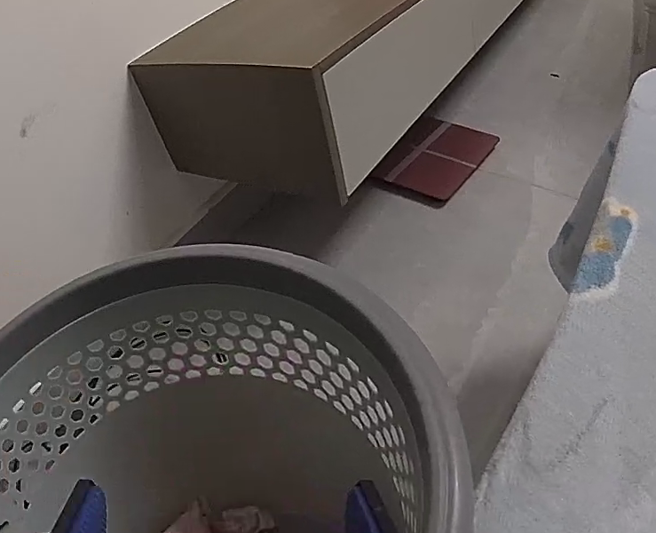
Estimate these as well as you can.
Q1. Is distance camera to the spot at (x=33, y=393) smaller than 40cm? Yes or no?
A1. Yes

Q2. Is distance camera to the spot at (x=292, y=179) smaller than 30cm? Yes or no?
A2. No

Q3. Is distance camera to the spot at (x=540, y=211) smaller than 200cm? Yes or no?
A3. Yes

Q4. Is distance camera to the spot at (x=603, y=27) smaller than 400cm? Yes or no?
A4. Yes

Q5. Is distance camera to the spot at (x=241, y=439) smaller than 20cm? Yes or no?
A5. No

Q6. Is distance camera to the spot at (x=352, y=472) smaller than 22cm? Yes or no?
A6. No

